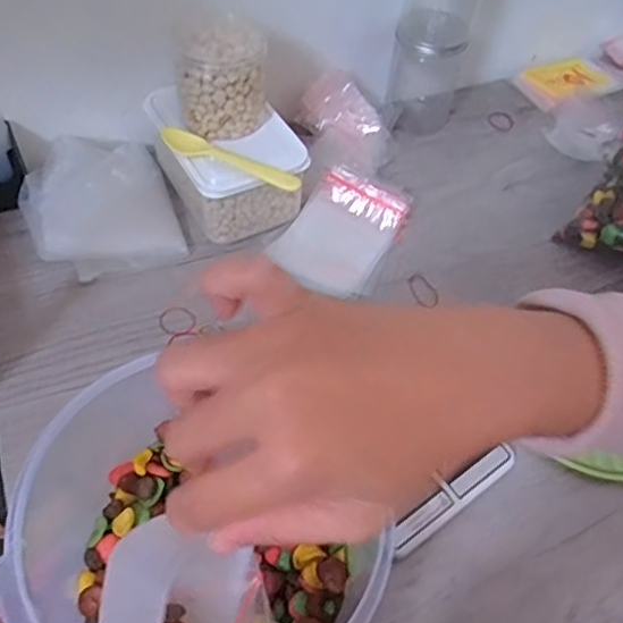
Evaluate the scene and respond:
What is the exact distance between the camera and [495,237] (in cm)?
76.4

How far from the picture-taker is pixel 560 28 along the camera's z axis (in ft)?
3.52

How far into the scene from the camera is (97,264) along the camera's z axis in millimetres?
680

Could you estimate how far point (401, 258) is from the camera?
73.3 cm

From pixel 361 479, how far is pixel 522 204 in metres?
0.68

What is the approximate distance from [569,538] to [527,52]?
3.094 ft

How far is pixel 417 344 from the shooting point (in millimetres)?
205

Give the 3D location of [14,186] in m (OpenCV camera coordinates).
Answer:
(-0.336, -0.141, 0.718)

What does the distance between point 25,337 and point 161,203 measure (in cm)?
21.9

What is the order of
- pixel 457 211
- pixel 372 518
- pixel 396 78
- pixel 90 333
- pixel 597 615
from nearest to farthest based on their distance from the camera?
pixel 372 518, pixel 597 615, pixel 90 333, pixel 457 211, pixel 396 78

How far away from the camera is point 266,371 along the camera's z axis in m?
0.19

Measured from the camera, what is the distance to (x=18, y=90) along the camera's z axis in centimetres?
70.3

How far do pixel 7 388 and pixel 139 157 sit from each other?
333mm

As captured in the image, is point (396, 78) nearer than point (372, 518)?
No

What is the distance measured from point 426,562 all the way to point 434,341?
37.0 centimetres

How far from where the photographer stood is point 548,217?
2.589 feet

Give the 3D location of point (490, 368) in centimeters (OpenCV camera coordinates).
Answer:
(6.0, 1.9, 21.3)

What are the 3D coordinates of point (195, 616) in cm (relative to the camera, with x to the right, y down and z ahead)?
(-4.5, 11.9, 25.0)

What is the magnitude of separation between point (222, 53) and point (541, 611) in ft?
1.92

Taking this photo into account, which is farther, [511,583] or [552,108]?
[552,108]

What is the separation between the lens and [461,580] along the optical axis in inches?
20.44

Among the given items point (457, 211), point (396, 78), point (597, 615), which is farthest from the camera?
point (396, 78)

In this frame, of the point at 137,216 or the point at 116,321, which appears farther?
the point at 137,216
